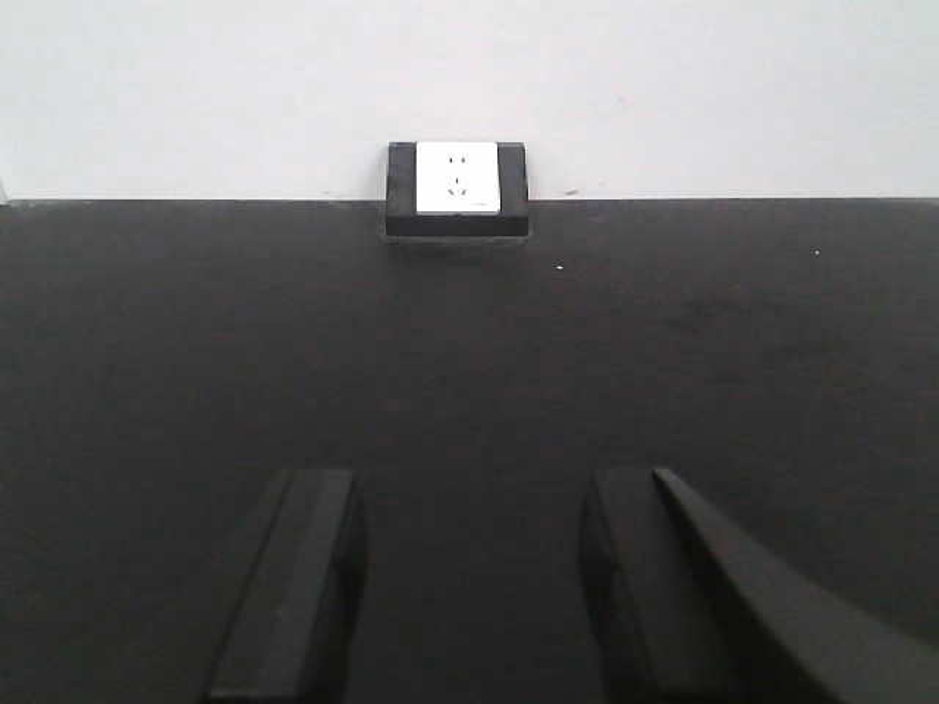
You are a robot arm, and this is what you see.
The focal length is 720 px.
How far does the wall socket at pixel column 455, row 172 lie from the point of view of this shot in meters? 0.748 m.
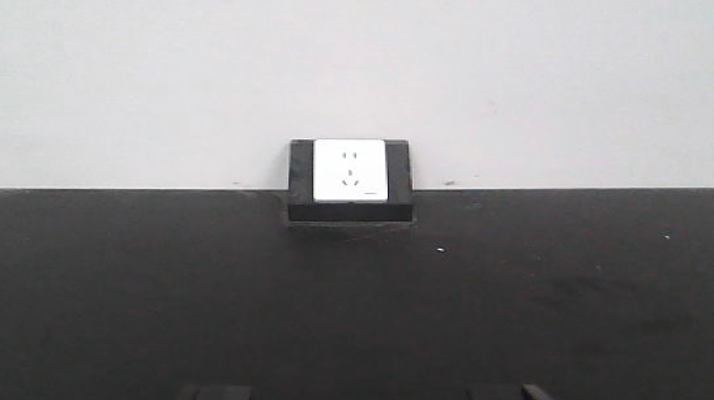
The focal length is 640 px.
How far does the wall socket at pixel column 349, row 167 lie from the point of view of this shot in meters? 0.763 m.
